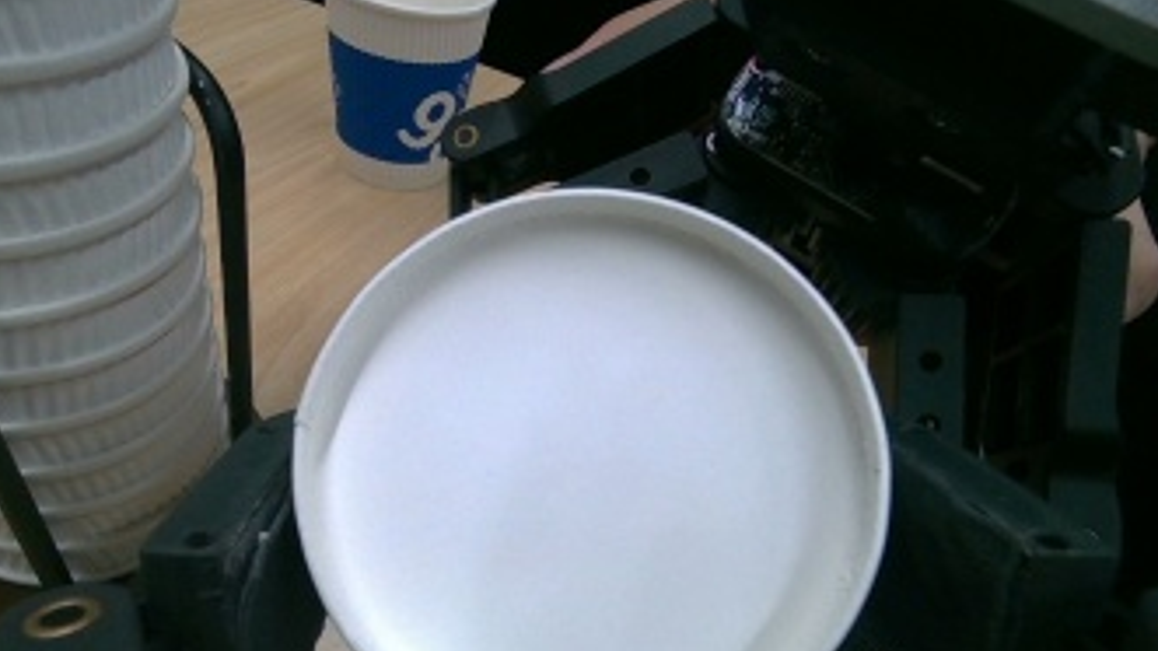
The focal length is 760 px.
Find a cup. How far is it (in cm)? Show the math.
Location: (404, 36)
Edges: (334, 91), (467, 91)
Size in the image = 467 − 334 = 133 px
Physical size ≈ 6.3 cm
Distance = focal length × physical size / size in the image = 760 × 6.3 / 133 = 36.0 cm
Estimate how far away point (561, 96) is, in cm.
13.5
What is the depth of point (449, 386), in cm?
8.1
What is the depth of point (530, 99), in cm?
13.7
